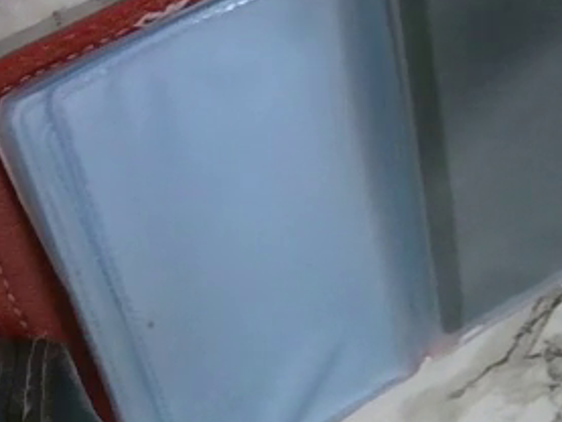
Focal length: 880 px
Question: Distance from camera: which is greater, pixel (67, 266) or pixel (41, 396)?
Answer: The farther one is pixel (67, 266).

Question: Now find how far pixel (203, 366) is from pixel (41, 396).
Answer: Best guess: 2.6 inches.

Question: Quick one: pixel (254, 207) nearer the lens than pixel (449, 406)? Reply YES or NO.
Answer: YES

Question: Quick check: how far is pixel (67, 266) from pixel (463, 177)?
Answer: Best guess: 3.5 inches.

